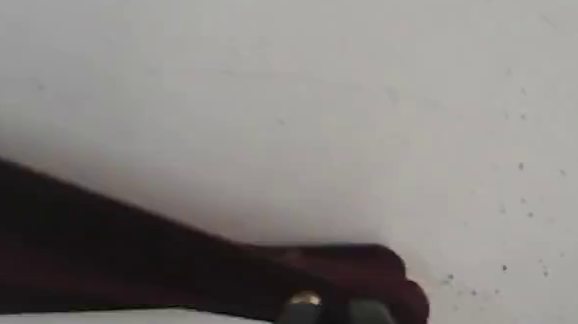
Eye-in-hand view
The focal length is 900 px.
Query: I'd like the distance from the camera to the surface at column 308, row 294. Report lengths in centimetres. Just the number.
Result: 17.7
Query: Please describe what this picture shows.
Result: The picture shows a blurry, dark maroon object with a rounded end extending from the left along the lower part of the view, against a pale surface with scattered dark specks.
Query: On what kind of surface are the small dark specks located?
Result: On a pale, whitish surface.
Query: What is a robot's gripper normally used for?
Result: A gripper is normally used for grasping and holding objects.
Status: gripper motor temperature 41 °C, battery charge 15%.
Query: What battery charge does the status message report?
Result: The reported battery charge is 15%.
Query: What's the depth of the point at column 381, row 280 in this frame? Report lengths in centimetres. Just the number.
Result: 18.1
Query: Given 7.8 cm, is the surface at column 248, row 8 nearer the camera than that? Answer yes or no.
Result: no
